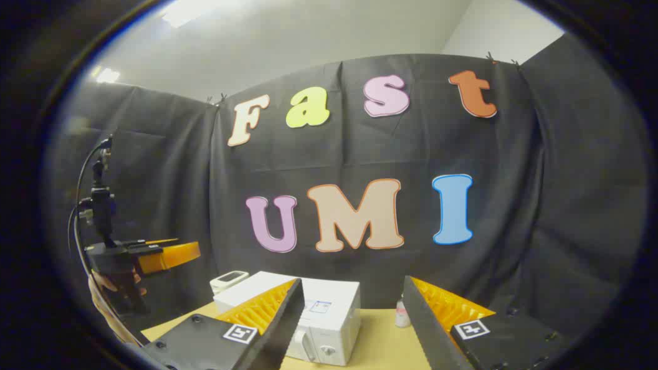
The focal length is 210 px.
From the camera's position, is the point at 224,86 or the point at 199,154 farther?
the point at 224,86

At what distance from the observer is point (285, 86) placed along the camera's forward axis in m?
0.926

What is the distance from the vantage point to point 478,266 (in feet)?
1.871

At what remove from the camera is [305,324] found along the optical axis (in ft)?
1.245

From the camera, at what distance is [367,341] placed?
0.487 meters

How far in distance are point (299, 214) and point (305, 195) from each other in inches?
3.79

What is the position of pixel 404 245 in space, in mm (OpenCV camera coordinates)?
(279, 255, 679)

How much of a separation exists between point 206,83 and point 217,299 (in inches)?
63.02

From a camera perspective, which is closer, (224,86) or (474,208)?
(474,208)

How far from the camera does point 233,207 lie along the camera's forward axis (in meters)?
0.967

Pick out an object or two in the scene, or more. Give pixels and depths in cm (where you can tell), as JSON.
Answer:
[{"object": "table", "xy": [381, 362]}, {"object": "little bottle", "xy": [400, 314], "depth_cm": 54.1}, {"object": "microwave oven", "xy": [326, 319], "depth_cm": 39.9}]

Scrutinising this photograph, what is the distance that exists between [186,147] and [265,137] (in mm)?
522

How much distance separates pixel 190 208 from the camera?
3.039 feet

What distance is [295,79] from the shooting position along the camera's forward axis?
0.911 m

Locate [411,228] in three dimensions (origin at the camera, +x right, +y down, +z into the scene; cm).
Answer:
(30.2, 18.2, 67.1)

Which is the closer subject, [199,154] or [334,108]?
[334,108]

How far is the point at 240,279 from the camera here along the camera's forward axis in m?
0.787

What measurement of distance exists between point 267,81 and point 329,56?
384mm
